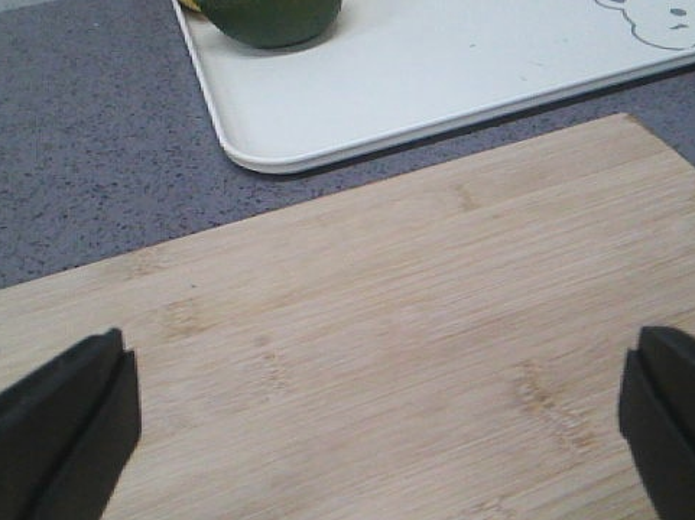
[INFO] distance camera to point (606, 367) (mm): 234
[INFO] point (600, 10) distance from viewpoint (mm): 430
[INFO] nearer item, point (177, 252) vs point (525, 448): point (525, 448)
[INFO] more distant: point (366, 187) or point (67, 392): point (366, 187)
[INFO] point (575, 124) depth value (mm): 329
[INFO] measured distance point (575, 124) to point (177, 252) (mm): 190
